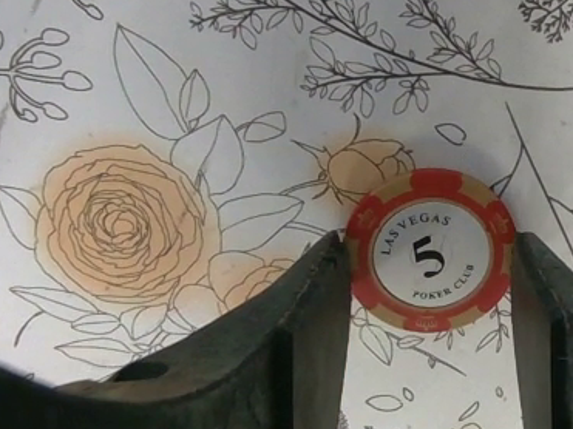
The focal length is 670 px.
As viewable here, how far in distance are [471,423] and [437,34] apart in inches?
3.84

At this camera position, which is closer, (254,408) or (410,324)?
(254,408)

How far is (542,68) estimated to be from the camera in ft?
0.436

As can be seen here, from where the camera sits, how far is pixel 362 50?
0.138 m

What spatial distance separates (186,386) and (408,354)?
0.099 metres

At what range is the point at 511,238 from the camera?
0.146 m

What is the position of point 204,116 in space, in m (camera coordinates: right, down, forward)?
(-0.017, -0.021, 0.149)

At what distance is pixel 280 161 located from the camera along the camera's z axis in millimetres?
150

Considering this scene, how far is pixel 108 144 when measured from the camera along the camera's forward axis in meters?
0.155

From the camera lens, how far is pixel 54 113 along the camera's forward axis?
0.154m

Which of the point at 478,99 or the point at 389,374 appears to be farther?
the point at 389,374

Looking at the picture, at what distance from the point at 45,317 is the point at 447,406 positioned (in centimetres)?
9.8

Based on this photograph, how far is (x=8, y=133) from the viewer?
6.20 inches

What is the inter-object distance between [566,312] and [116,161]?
4.07 inches

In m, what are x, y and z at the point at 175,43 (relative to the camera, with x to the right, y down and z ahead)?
(-0.022, -0.036, 0.145)

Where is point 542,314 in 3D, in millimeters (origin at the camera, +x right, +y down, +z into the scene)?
(37, 15, 94)

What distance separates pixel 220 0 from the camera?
0.140 meters

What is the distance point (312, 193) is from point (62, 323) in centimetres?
6.8

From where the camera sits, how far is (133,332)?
171 millimetres

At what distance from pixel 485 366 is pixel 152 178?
0.090 metres

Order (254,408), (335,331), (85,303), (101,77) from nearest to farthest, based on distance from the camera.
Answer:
(254,408), (335,331), (101,77), (85,303)

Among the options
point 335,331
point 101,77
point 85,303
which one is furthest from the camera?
point 85,303
